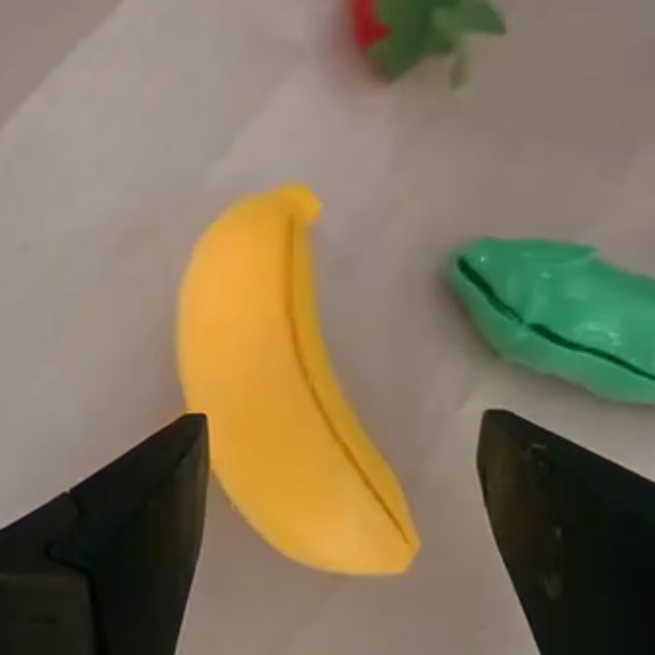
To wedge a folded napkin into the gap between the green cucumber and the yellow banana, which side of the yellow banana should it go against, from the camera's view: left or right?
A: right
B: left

A

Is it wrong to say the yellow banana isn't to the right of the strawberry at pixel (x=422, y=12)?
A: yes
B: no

B

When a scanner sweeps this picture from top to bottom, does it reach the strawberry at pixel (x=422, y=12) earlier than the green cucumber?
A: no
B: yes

B

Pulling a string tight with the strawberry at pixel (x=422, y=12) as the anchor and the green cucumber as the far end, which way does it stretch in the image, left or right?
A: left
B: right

B

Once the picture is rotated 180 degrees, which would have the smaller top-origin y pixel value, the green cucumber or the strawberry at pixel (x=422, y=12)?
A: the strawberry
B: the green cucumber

B

